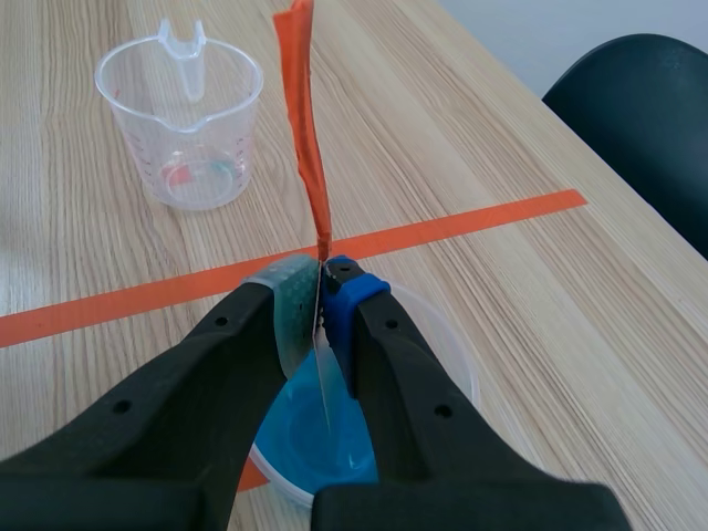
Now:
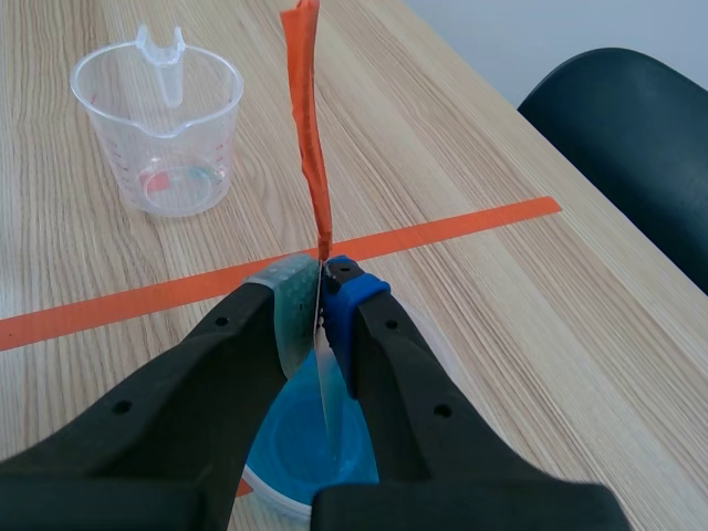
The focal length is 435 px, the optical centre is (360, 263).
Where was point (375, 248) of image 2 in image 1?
[394, 242]
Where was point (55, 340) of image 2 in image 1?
[82, 330]
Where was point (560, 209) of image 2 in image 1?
[585, 202]
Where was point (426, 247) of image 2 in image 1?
[446, 241]
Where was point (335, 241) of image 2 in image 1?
[354, 235]
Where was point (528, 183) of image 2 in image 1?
[552, 175]
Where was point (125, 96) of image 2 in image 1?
[148, 91]
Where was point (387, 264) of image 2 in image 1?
[407, 259]
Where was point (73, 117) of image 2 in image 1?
[98, 112]
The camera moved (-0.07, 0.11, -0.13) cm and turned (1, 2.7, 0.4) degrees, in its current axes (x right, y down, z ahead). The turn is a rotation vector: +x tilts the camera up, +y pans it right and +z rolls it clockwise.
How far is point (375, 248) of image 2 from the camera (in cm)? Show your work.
In image 1: (394, 242)
Lens distortion: small
Corrected for the turn = (394, 242) rotated by (-1, -2.7, -0.4) degrees = (373, 249)
Shift in x = 373 - 375 = -2 px, too small to triangulate
Depth by eye ~ 32.1 cm
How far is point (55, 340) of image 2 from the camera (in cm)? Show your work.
In image 1: (82, 330)
Lens distortion: small
Corrected for the turn = (82, 330) rotated by (-1, -2.7, -0.4) degrees = (52, 342)
Shift in x = 52 - 55 = -3 px, too small to triangulate
Depth by eye ~ 23.4 cm
